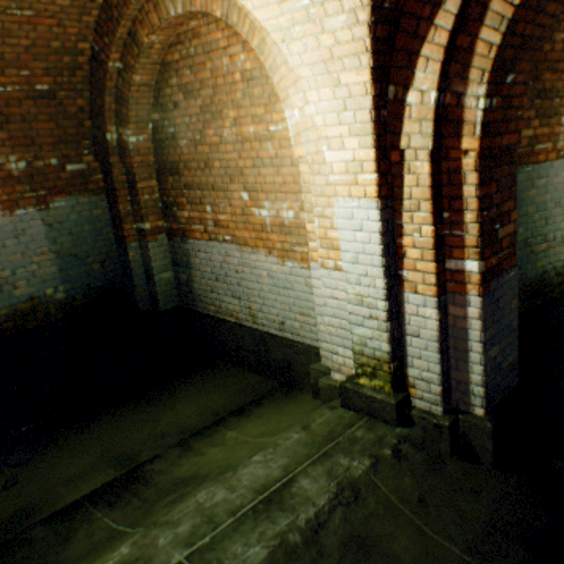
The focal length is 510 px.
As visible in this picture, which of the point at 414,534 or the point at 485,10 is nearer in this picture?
the point at 485,10

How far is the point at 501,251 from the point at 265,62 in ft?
8.89

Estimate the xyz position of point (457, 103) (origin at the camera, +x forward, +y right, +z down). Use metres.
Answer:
(3.29, 1.21, -1.23)

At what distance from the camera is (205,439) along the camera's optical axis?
511cm

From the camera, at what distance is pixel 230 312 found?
6824mm

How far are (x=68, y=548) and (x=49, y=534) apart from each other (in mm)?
341

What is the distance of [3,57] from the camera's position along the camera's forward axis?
20.1ft

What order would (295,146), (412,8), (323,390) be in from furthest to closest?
(323,390) > (295,146) > (412,8)

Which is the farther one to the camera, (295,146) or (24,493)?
(24,493)

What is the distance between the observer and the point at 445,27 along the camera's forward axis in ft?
10.1

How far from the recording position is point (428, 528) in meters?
3.45

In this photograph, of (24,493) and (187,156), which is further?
(187,156)

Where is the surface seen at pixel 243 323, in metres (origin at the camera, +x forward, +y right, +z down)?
(6.67, -0.45, 0.52)

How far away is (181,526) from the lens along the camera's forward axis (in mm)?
3550

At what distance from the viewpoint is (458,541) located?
3.35 meters

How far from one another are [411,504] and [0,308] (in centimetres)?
567

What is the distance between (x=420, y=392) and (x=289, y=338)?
7.13ft

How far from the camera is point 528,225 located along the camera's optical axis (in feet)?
17.1

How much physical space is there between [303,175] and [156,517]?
296 cm

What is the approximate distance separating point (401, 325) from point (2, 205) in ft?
17.4

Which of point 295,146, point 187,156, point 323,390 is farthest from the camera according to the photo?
point 187,156

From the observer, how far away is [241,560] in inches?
125

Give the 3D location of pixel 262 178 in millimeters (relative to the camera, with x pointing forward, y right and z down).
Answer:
(5589, -189, -1147)
